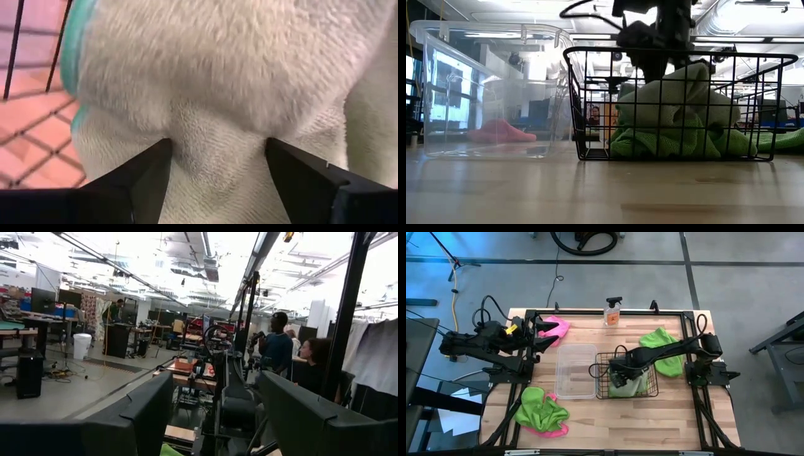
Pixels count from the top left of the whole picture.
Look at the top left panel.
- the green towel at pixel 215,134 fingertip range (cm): 1.0
